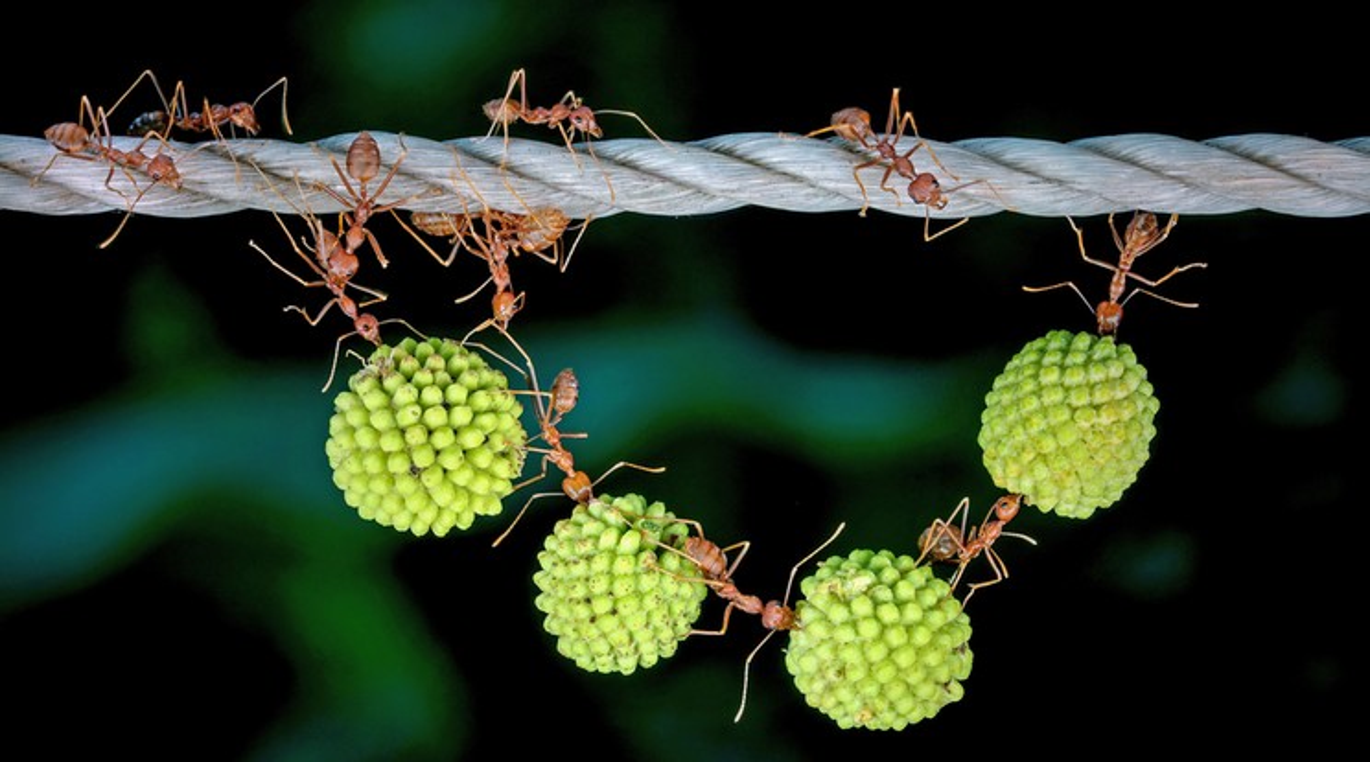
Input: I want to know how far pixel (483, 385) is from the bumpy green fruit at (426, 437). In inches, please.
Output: 0.2 inches.
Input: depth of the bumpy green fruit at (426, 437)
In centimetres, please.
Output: 11.5 centimetres.
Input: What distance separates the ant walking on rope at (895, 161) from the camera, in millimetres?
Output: 118 millimetres.
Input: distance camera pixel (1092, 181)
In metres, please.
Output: 0.119 metres.
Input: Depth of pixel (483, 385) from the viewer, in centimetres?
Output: 11.8 centimetres.
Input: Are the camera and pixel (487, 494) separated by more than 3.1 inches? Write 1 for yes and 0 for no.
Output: 1
